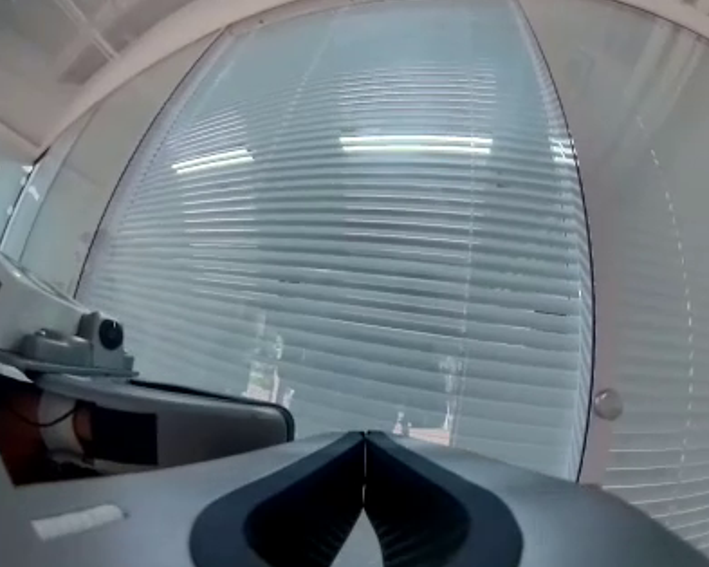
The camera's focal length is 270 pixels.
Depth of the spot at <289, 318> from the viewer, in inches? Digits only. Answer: 14.6
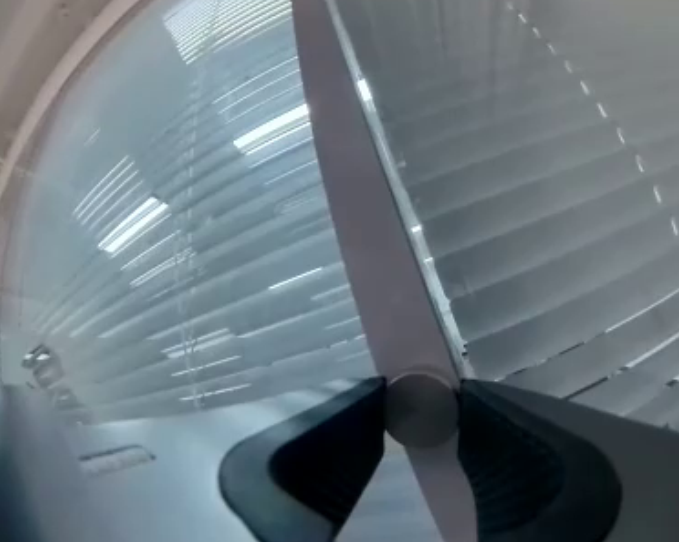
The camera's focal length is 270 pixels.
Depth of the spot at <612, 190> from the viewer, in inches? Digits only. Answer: 4.1
